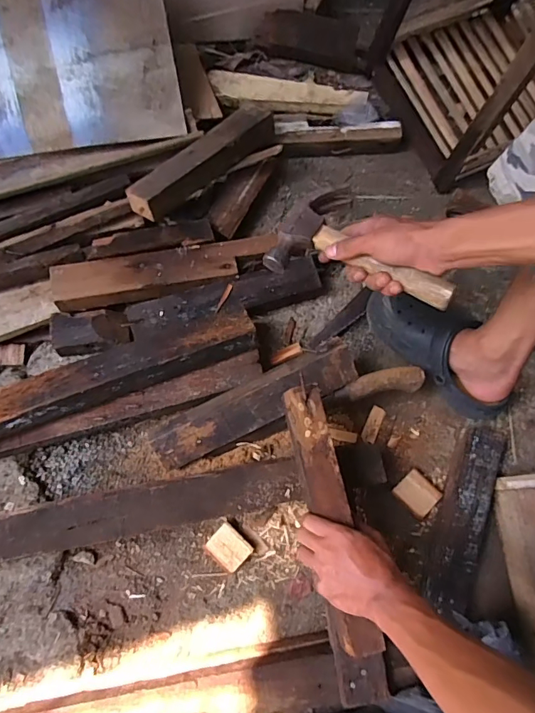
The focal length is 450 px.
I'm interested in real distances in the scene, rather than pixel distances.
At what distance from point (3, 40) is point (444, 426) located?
0.899 metres

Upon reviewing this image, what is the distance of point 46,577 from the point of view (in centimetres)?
62.8

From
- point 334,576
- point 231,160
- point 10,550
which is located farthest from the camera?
point 231,160

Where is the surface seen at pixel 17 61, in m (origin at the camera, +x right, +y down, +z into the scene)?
(-0.376, -0.437, 0.718)

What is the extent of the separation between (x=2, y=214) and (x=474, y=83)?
0.896 metres

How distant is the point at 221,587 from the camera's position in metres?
0.653

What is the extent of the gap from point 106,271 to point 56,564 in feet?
1.499

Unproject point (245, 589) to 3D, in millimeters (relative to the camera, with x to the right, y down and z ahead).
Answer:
(-34, 359, 649)

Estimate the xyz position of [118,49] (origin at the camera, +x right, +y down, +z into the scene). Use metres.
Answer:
(-0.234, -0.472, 0.752)

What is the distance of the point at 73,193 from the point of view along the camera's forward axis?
0.728 metres

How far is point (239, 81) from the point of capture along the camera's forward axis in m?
0.875

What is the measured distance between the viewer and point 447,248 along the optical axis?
0.469 metres

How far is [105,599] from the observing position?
2.081ft

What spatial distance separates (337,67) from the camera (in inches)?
36.45

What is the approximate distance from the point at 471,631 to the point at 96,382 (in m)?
0.604

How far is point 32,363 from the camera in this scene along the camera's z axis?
73.1cm

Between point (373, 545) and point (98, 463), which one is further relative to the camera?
point (98, 463)

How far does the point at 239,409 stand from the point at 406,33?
805 millimetres

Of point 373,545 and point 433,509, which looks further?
point 433,509

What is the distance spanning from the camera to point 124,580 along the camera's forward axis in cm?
65.2

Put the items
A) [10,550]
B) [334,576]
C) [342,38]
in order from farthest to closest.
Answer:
[342,38] → [10,550] → [334,576]

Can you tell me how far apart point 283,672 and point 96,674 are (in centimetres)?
26.7

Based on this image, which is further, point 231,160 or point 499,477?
point 231,160
